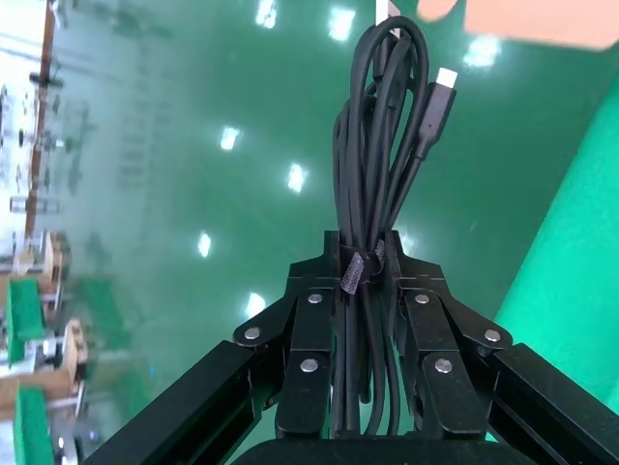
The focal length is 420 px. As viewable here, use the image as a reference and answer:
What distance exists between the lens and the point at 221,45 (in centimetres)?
87.9

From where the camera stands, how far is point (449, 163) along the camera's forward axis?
1.490 ft

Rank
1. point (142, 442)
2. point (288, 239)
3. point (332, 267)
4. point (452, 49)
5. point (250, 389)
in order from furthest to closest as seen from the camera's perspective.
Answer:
point (288, 239) → point (452, 49) → point (332, 267) → point (250, 389) → point (142, 442)

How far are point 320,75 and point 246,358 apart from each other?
598 mm

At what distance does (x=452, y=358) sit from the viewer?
0.306ft

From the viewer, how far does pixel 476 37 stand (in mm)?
429

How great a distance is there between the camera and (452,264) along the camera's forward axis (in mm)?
451

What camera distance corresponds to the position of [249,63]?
79.4 centimetres

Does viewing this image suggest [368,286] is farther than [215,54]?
No

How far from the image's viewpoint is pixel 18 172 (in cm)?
381.2

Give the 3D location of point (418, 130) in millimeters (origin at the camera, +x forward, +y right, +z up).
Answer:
(150, 39, 37)

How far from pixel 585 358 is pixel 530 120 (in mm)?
224

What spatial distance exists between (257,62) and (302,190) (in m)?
0.268

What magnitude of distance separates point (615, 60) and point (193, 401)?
0.416m

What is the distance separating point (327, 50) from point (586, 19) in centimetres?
36.4

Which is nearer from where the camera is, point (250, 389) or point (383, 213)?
point (250, 389)

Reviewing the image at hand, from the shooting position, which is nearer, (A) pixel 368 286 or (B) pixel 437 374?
(B) pixel 437 374

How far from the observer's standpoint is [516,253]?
1.307 ft

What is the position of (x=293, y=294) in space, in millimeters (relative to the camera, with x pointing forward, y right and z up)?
(127, -5, -18)

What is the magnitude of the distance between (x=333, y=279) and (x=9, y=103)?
4466 mm

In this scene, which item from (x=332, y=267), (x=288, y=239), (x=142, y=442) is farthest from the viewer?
(x=288, y=239)

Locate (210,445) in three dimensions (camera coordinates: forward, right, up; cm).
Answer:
(9.0, -2.1, -4.5)

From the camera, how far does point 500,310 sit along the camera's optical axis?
0.410m
